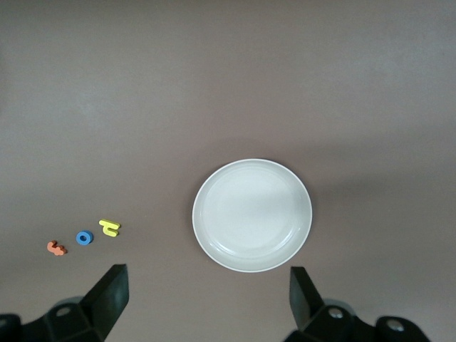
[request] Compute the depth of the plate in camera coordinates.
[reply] ~18.6 in
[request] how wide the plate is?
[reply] ~7.8 in
